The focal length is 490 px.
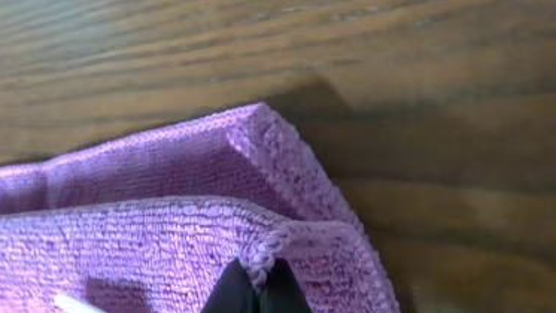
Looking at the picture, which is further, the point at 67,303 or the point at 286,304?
the point at 67,303

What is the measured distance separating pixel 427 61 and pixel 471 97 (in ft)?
0.053

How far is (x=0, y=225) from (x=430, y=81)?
0.157 m

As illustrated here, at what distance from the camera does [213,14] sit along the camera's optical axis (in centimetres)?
17.6

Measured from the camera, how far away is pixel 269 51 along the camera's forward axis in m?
0.163

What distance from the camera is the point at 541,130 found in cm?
12.3

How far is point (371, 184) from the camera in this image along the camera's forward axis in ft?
0.460

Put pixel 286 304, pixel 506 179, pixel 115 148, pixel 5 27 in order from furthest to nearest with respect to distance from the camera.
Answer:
pixel 5 27 → pixel 115 148 → pixel 506 179 → pixel 286 304

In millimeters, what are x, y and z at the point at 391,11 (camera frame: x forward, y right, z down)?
(145, 34, -44)

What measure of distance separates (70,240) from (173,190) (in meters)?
0.037

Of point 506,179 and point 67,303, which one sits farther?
point 67,303

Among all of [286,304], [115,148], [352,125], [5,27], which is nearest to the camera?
[286,304]

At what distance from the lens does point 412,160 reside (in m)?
0.136

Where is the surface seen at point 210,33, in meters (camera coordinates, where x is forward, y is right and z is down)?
(0.176, -0.025, -0.046)

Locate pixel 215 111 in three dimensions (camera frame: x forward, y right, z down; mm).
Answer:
(169, -22, -16)

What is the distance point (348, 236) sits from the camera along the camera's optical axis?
12.2 centimetres

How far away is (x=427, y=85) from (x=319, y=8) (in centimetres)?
4.5

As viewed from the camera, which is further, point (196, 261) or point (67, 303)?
point (67, 303)

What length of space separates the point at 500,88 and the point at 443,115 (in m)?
0.016

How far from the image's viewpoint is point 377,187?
140mm

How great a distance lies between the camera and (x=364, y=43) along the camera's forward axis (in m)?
0.147

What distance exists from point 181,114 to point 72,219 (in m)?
0.052

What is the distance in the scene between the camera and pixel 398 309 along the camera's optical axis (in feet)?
0.422
